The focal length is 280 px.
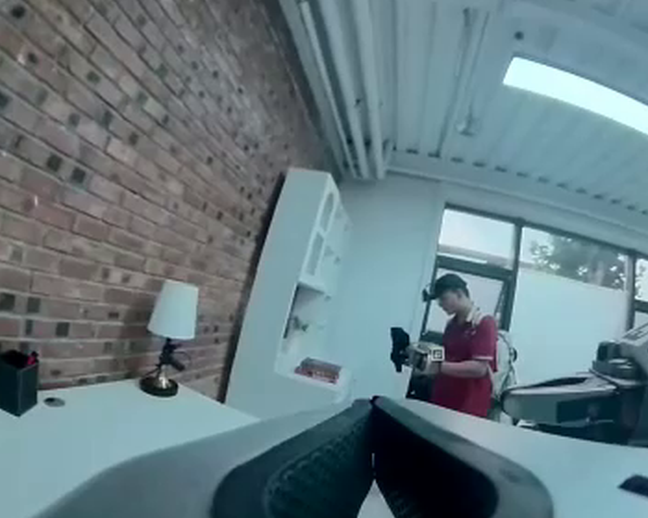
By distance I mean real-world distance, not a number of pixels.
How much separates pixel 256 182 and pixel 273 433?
4.995 ft

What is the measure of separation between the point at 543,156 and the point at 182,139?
2821 millimetres

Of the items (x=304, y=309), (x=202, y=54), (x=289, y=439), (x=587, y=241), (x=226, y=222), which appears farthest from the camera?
(x=587, y=241)

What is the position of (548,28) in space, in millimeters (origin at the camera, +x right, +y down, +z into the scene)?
(1205, -1323, 1001)

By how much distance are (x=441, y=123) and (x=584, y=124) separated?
119.7cm

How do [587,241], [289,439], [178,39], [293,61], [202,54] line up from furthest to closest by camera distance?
[587,241] > [293,61] > [202,54] > [178,39] > [289,439]

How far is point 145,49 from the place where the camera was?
673 mm

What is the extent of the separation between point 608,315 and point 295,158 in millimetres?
3825

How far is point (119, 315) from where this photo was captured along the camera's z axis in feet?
2.753

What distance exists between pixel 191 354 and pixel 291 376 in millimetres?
515

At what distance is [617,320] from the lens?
2.259 metres

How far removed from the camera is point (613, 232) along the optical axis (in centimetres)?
230.4

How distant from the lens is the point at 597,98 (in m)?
0.953

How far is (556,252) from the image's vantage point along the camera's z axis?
257.0 centimetres

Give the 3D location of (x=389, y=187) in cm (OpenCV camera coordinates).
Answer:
(68.0, -75.5, 283.1)

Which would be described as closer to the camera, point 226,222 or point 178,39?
point 178,39

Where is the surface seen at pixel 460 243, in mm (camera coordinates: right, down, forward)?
(1473, -177, 2814)

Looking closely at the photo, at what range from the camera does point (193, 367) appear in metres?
1.264

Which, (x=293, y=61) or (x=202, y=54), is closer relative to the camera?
(x=202, y=54)

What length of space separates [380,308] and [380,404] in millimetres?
2598

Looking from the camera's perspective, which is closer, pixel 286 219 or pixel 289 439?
pixel 289 439

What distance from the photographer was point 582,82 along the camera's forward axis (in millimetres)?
921

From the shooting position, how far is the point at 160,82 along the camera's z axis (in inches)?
30.39
